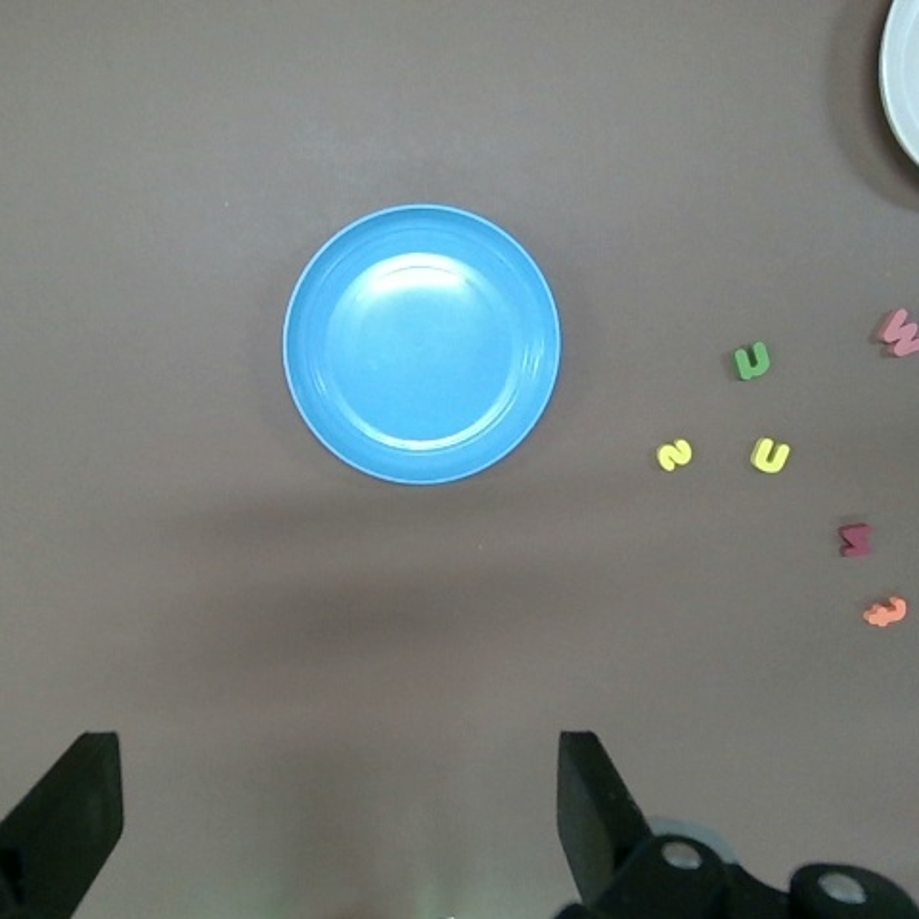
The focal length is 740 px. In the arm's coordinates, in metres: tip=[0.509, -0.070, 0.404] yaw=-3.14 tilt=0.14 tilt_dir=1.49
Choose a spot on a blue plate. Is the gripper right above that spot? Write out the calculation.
Blue plate: at (424, 339)
Where the gripper would land: (381, 430)
Error right in the image ≈ 0.033 m
Error up in the image ≈ 0.066 m
Image right, in the arm's axes = (cos(yaw), sin(yaw)) = (cos(-3.14), sin(-3.14)) = (-1.000, -0.002)
Image up, in the arm's axes = (-sin(yaw), cos(yaw)) = (0.002, -1.000)
Move = error right × image right + error up × image up = 0.033 × (-1.000, -0.002) + 0.066 × (0.002, -1.000) = (-0.033, -0.066) m
Target = tip + move = (0.509, -0.070) + (-0.033, -0.066) = (0.476, -0.136) m
Distance to move = √((-0.033)² + (-0.066)²) = 0.074 m
Lined up (within 0.02 m)? 0.074 ≥ 0.02, so no
